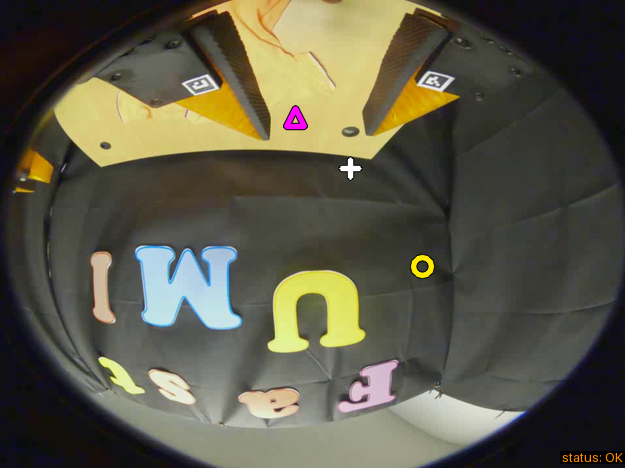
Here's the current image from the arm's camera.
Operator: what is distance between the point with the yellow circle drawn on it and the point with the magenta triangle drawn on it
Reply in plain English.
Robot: approx 86.9 cm
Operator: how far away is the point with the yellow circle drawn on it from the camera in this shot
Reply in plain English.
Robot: It's 86.1 cm away.
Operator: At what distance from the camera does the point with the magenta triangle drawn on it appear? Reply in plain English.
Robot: Roughly 53.1 cm from the viewpoint.
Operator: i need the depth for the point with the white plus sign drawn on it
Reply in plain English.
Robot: I'd say 82.2 cm.
